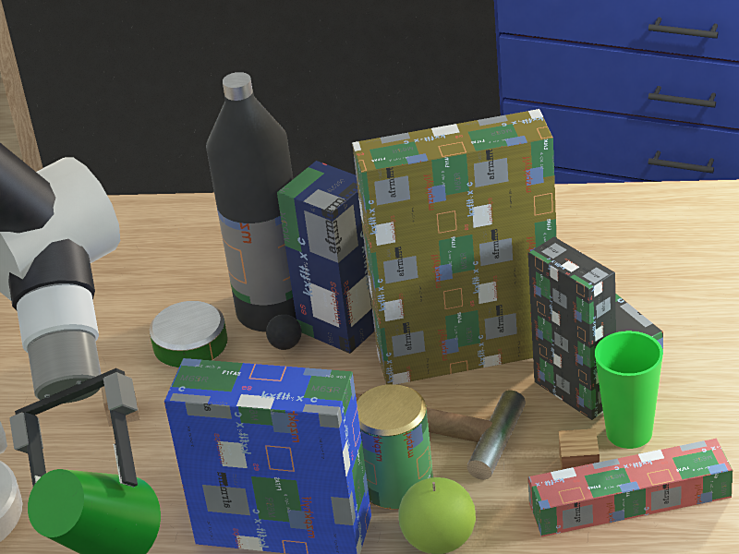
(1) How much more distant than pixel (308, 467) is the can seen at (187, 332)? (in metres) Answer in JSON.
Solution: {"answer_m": 0.31}
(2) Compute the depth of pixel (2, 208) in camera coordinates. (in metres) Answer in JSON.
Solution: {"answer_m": 1.56}
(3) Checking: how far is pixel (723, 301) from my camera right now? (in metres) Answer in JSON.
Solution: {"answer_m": 2.05}
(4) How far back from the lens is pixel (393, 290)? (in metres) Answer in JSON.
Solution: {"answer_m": 1.91}
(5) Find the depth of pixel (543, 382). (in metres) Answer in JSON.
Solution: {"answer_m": 1.96}
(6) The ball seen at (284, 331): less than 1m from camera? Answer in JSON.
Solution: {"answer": false}
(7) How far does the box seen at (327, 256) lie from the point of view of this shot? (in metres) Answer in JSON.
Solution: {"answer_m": 1.96}
